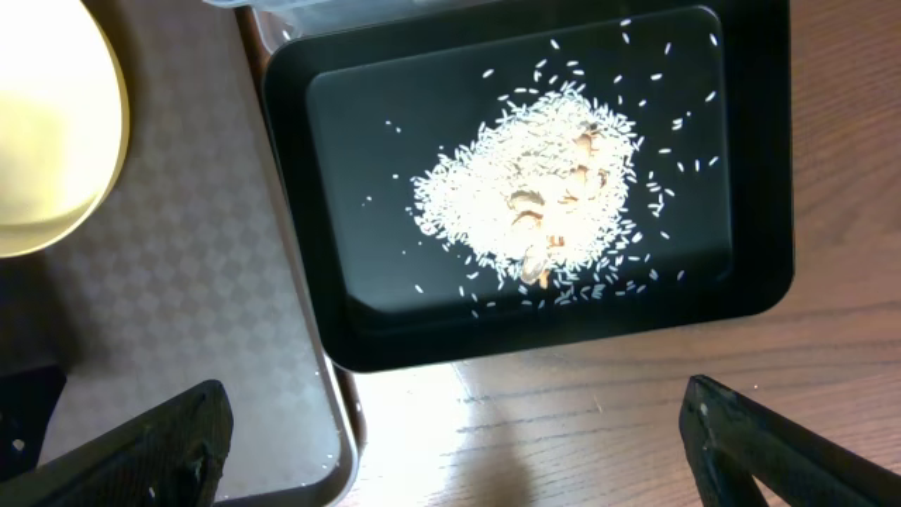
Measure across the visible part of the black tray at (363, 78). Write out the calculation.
True size ≈ 28.0 cm
Opposite edges: (292, 208), (791, 135)
Apparent size = √((791 - 292)² + (208 - 135)²) = 504 px
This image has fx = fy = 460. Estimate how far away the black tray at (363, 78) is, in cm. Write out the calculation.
Depth = focal length × true size / apparent size = 460 × 28.0 / 504 = 25.6 cm
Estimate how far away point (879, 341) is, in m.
0.307
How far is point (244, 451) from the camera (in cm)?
32.5
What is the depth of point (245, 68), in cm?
27.3
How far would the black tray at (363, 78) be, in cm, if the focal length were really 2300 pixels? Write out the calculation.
Depth = focal length × true size / apparent size = 2300 × 28.0 / 504 = 127.8 cm
